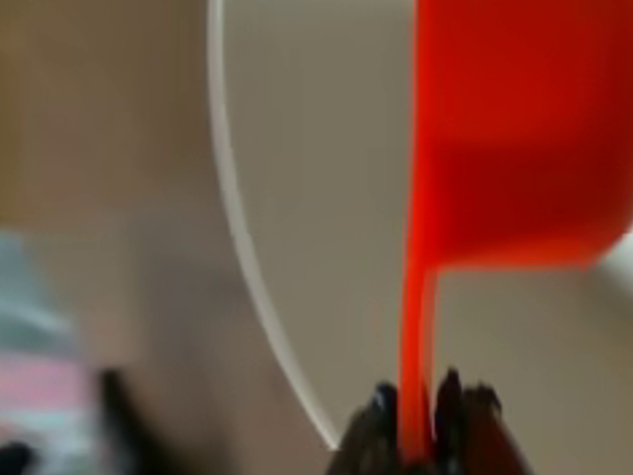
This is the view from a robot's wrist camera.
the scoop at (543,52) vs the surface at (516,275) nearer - The scoop at (543,52).
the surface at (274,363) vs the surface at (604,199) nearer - The surface at (604,199).
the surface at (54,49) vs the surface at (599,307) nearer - The surface at (599,307).
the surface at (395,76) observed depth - 22.3 centimeters.
